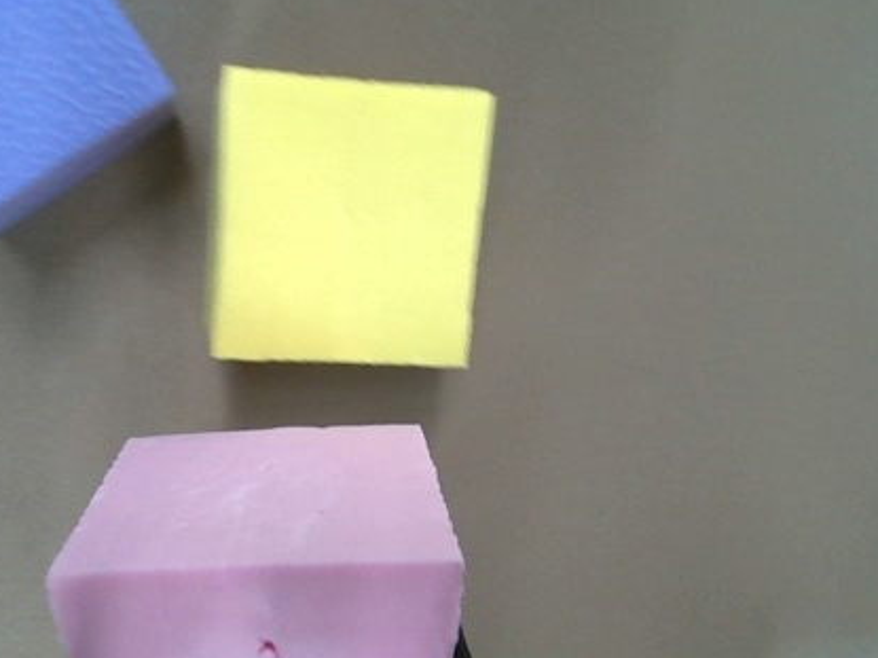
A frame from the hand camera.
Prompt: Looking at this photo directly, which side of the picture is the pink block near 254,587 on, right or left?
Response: left

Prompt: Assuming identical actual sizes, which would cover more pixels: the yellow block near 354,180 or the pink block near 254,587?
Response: the pink block

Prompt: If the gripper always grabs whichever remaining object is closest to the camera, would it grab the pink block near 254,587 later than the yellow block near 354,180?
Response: no

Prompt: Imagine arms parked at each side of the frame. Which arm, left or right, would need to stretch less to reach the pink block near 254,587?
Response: left

